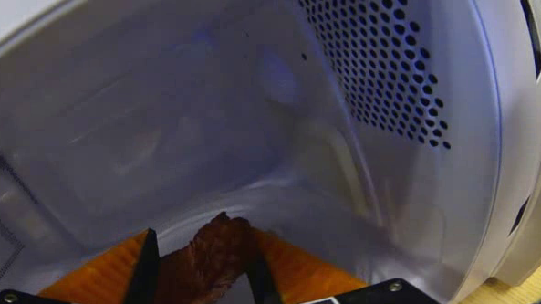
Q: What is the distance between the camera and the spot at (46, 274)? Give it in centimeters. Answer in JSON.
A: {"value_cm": 21.9}
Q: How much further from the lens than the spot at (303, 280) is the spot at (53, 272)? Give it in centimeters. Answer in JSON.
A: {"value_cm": 13.6}
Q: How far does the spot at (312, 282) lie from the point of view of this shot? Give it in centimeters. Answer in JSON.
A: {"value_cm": 8.8}
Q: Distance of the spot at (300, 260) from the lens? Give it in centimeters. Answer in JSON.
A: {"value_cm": 10.5}
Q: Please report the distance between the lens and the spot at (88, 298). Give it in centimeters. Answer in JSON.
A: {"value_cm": 6.6}
